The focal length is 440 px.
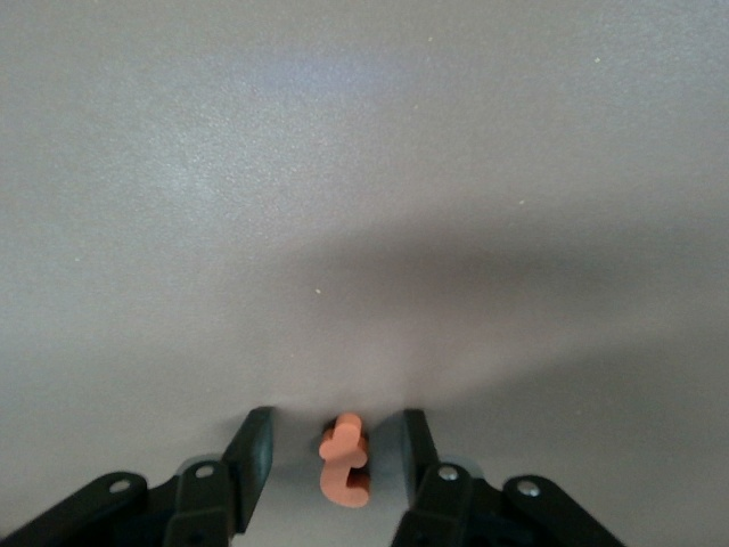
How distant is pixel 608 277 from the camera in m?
0.14

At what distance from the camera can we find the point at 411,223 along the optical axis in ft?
0.47

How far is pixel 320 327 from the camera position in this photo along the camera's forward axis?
0.15 metres

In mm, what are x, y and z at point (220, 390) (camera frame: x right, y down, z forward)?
(-52, 41, 156)

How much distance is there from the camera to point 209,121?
0.14 m

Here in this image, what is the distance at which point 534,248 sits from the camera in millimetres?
144

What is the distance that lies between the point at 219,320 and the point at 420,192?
8.1 cm

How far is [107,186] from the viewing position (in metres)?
0.15

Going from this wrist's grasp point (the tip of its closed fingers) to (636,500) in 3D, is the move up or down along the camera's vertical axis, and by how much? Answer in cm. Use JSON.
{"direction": "down", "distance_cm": 2.0}

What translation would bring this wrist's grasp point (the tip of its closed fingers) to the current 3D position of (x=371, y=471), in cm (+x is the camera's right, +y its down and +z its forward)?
(1.2, 1.1, -0.6)

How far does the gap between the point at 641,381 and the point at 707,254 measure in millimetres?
47

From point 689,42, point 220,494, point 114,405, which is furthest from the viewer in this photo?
point 114,405

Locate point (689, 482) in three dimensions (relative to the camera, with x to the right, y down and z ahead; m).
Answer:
(0.113, 0.073, 0.153)

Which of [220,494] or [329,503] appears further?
[329,503]

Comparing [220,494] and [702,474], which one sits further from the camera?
[702,474]

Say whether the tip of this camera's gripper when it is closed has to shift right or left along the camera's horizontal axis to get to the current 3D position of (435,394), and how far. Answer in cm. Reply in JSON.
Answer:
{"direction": "right", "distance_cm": 3.4}

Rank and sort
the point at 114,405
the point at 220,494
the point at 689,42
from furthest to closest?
1. the point at 114,405
2. the point at 689,42
3. the point at 220,494

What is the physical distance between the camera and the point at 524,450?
15.4 cm

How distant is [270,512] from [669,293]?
6.26 inches

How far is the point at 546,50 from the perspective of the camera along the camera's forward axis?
13.5cm

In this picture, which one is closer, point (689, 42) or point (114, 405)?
point (689, 42)

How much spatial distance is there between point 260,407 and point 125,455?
5.5 cm

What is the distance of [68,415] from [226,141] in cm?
11.5

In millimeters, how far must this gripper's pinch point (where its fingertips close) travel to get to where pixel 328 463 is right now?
16

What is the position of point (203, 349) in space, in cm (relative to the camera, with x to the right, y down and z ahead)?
(-5.7, 2.6, 15.4)

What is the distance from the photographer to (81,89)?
143 mm

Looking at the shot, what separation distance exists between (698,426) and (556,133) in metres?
0.11
